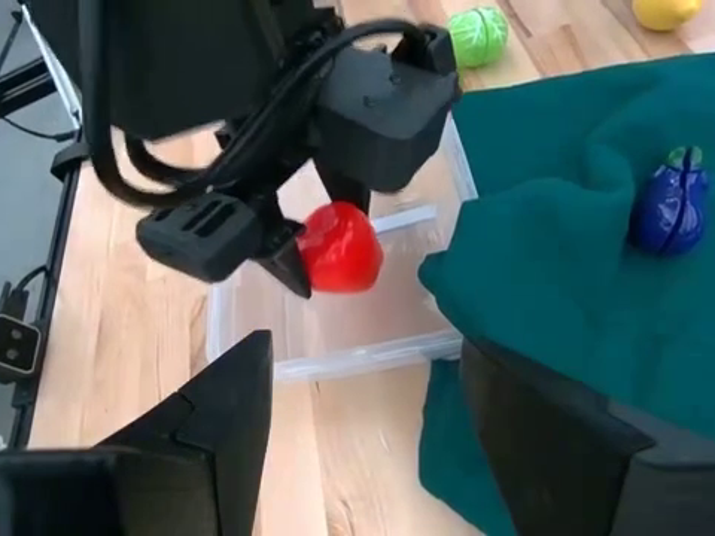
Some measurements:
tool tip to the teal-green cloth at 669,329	24.1 cm
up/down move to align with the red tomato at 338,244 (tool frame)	down by 2.9 cm
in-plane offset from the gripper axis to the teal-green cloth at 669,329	right by 18.4 cm, down by 6.6 cm
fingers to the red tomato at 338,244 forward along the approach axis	17.8 cm
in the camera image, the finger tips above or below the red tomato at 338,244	below
